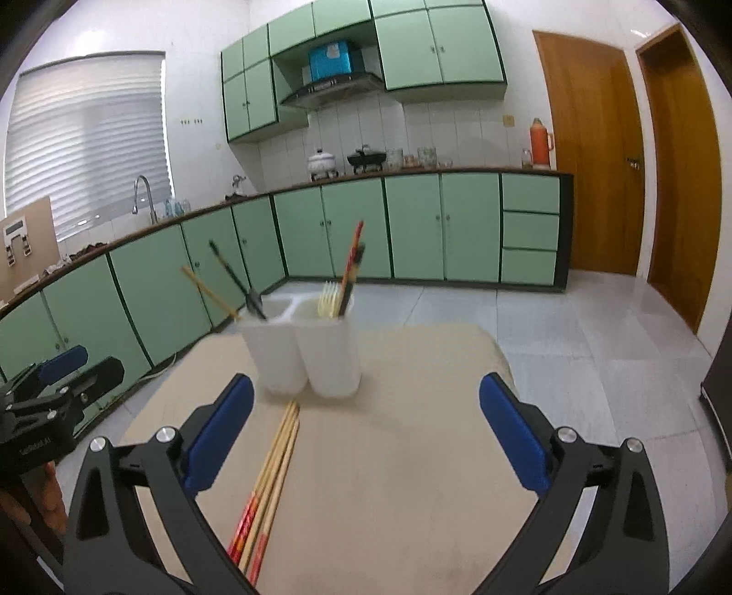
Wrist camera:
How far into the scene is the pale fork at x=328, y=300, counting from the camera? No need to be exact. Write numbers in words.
Thirty-six centimetres
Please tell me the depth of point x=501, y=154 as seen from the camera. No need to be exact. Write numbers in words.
One hundred seventy-two centimetres
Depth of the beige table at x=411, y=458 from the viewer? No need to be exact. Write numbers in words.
Twenty-six centimetres
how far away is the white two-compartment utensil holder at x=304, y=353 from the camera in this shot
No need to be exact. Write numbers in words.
Thirty-three centimetres
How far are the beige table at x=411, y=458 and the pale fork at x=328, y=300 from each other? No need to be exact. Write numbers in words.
Twenty-two centimetres
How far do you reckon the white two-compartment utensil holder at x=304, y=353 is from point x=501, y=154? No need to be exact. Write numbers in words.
Two hundred ten centimetres
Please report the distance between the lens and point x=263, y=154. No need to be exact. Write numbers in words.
Two hundred forty-six centimetres
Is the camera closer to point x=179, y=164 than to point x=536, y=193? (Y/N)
N
